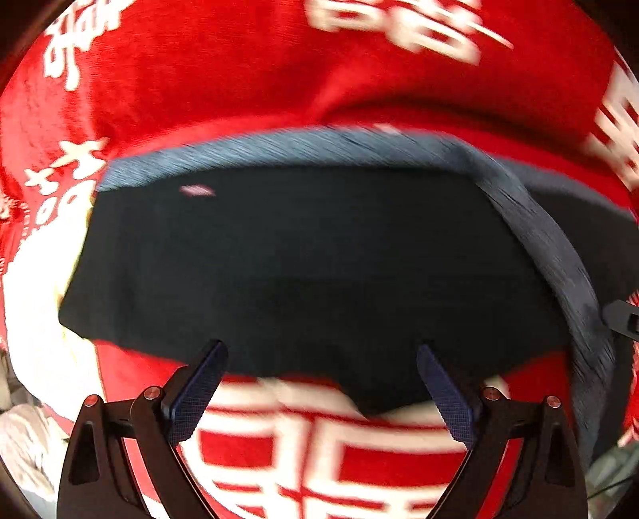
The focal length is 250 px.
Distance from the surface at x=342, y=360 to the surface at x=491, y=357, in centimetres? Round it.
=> About 13cm.
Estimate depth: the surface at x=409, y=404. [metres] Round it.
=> About 0.16m.
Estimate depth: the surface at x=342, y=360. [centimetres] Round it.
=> About 17cm.
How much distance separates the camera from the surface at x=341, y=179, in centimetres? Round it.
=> About 20cm.
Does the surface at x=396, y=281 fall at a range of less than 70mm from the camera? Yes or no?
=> No.
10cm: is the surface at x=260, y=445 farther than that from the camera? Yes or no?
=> Yes.
